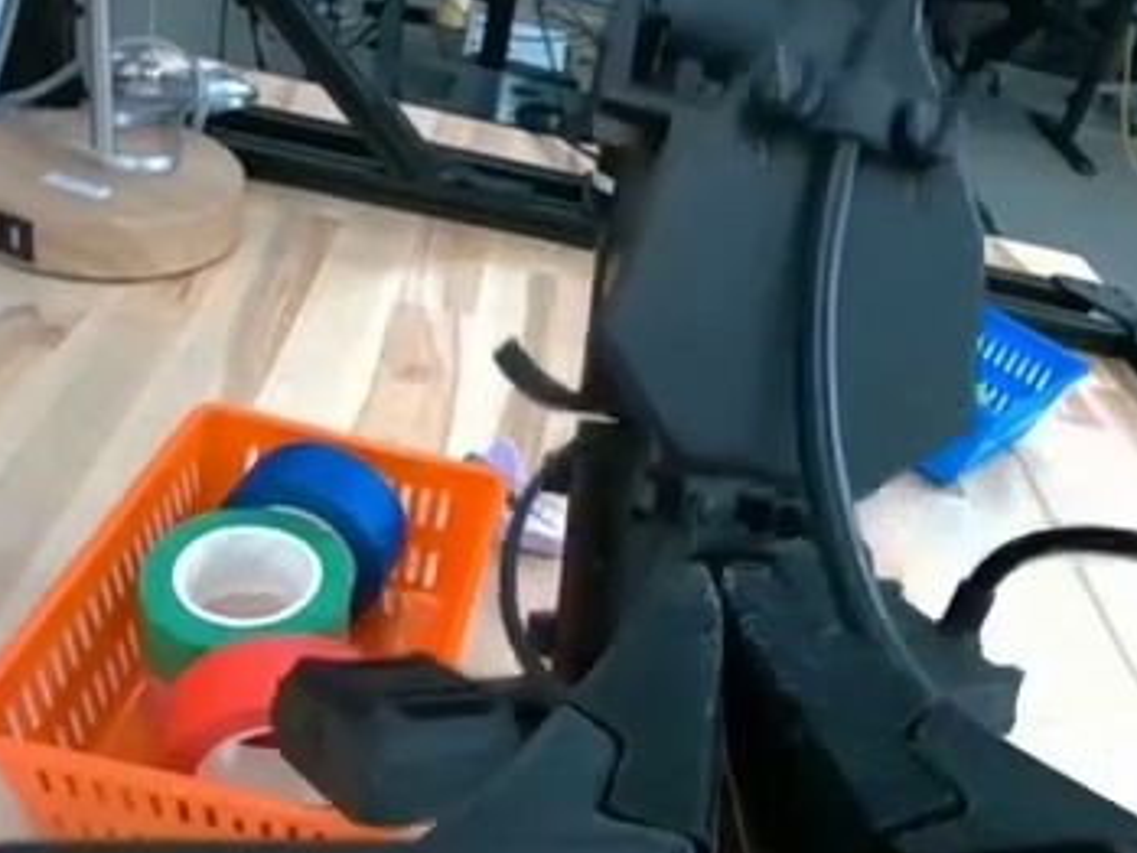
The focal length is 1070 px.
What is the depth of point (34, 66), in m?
0.595
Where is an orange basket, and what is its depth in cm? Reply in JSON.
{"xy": [53, 721], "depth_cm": 28.9}
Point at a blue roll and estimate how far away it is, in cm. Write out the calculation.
Location: (307, 476)
Opposite edges: (263, 457), (395, 563)
Size in pixels = √((395 − 263)² + (563 − 457)²) = 169 px
Actual size ≈ 5.6 cm
Distance from the camera = focal length × actual size / size in pixels = 1070 × 5.6 / 169 = 35.5 cm
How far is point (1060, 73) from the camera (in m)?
4.525
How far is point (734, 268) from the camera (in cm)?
16.9
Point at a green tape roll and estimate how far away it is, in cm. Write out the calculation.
Location: (249, 568)
Opposite edges: (141, 610), (349, 555)
Size in pixels = √((349 − 141)² + (610 − 555)²) = 215 px
Actual size ≈ 6.1 cm
Distance from the camera = focal length × actual size / size in pixels = 1070 × 6.1 / 215 = 30.4 cm
